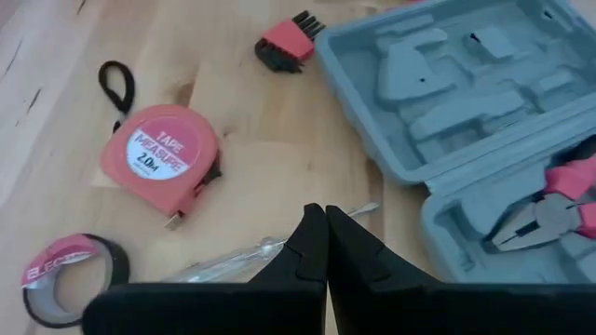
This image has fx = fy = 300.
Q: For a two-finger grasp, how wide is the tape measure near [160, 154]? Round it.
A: 6cm
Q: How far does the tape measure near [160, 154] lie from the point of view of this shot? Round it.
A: 17cm
